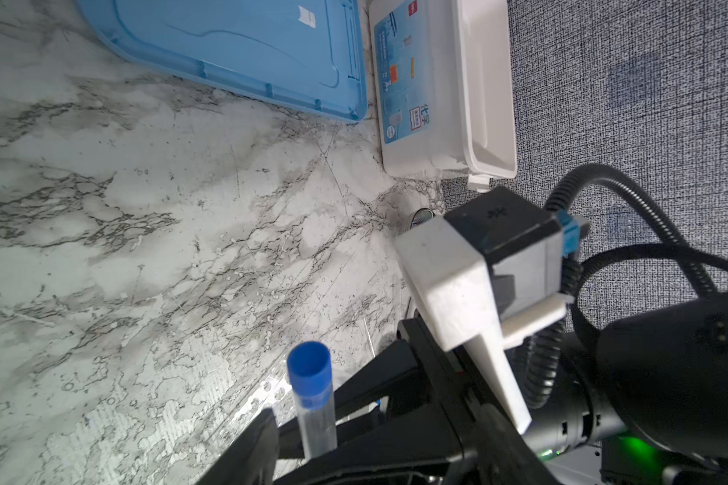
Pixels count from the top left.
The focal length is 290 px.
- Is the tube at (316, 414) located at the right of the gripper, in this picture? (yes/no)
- no
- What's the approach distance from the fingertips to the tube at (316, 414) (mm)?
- The tube at (316, 414) is 13 millimeters ahead.
